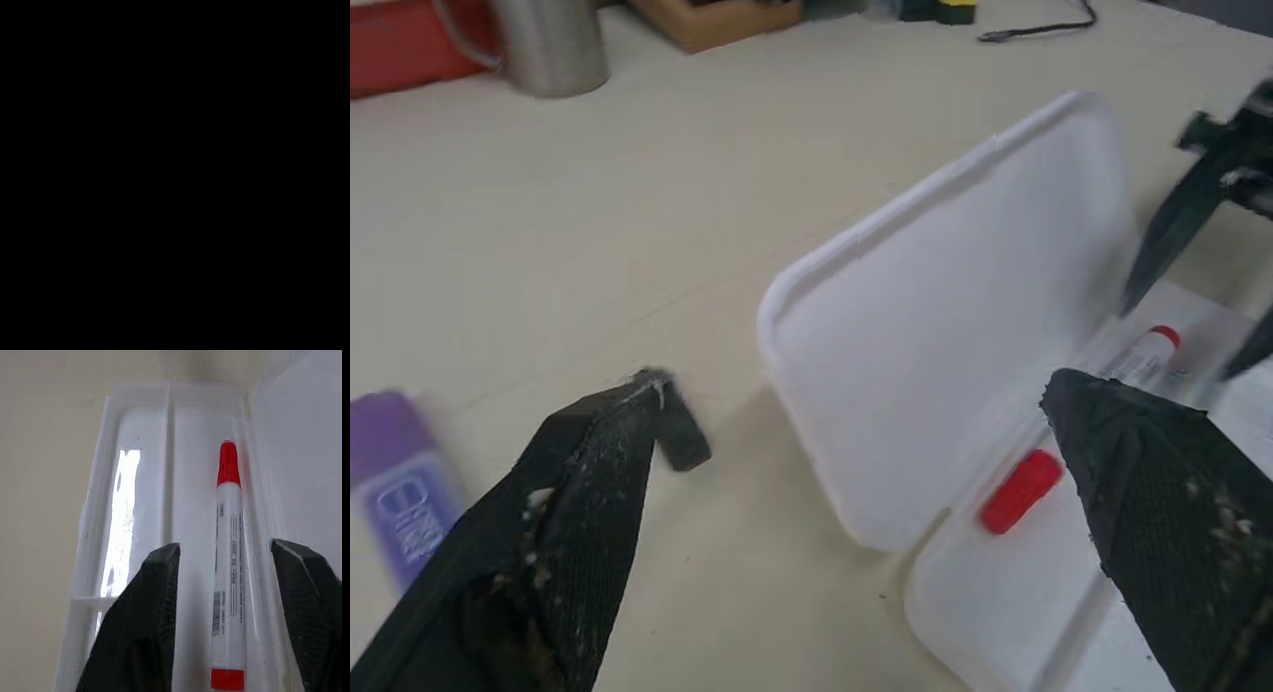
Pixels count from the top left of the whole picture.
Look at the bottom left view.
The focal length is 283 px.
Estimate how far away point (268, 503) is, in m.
0.149
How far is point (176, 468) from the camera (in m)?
0.166
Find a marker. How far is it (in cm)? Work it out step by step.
Pixel: (227, 564)
Edges: (215, 565), (242, 565)
Apparent span = 242 - 215 = 27 px
True span ≈ 1.2 cm
Depth = focal length * true span / apparent span = 283 * 1.2 / 27 = 12.6 cm
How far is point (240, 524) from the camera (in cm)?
14.0
